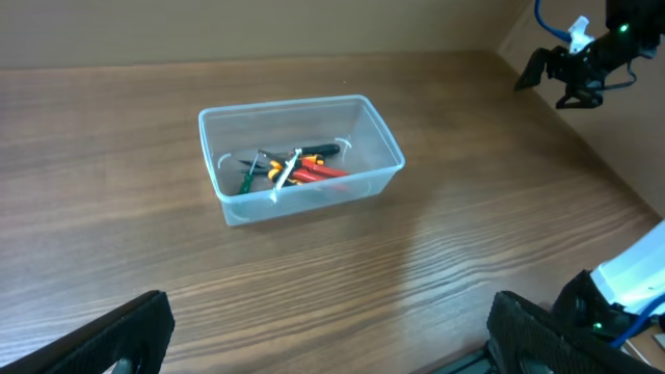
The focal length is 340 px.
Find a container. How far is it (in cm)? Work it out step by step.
Location: (277, 126)
Edge pixels: (292, 101), (314, 208)
Size in pixels = √((314 - 292)² + (208 - 101)²) = 109 px
Physical size ≈ 19.4 cm
Depth = focal length × physical size / size in pixels = 340 × 19.4 / 109 = 60.5 cm
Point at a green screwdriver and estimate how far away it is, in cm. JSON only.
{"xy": [247, 180], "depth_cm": 57.5}
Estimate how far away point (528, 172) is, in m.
0.759
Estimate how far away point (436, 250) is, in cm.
58.8
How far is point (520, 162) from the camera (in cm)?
77.5
